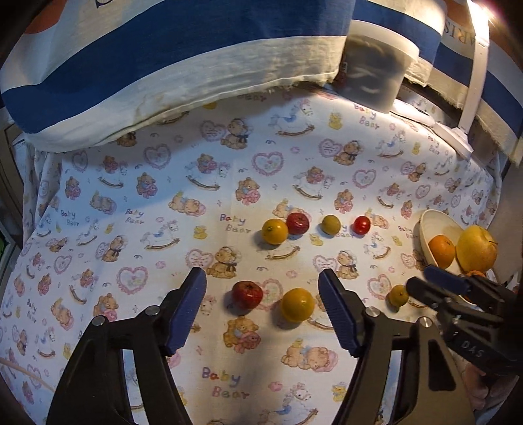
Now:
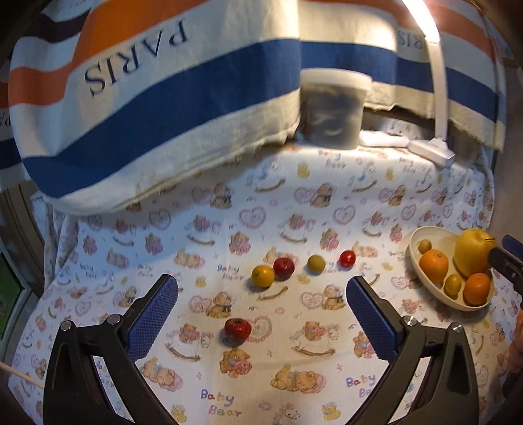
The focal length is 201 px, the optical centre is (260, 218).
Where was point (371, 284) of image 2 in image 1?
[382, 257]
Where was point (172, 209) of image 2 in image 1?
[173, 145]
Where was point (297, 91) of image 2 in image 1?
[345, 37]
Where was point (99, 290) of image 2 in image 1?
[81, 240]
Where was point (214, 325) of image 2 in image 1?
[216, 286]
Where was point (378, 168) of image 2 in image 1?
[408, 139]
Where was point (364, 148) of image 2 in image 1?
[396, 116]
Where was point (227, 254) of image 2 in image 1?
[232, 202]
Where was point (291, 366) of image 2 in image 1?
[303, 341]
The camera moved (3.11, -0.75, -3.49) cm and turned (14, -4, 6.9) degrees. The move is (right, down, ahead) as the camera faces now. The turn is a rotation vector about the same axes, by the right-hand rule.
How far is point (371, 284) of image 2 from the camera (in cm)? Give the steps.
In image 1: (382, 257)
Lens distortion: too large to triangulate
Estimated depth ≈ 22.4 cm
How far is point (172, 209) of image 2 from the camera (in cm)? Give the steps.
In image 1: (173, 145)
Lens distortion: too large to triangulate
Estimated depth ≈ 25.6 cm
